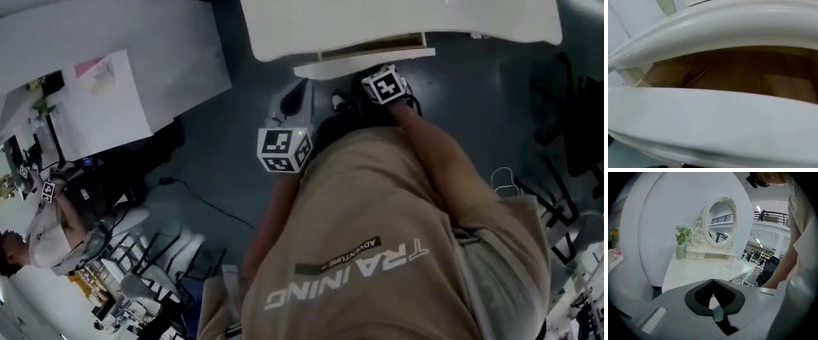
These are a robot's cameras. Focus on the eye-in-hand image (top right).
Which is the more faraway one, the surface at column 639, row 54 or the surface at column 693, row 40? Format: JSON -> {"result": "surface at column 639, row 54"}
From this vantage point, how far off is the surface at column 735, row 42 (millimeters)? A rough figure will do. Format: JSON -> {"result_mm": 83}
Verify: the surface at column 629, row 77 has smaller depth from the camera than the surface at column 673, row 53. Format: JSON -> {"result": false}
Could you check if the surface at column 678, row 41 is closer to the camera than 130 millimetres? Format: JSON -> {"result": true}
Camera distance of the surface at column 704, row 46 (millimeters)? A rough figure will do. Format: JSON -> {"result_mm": 90}
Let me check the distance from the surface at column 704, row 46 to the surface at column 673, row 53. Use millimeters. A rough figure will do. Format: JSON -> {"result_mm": 32}
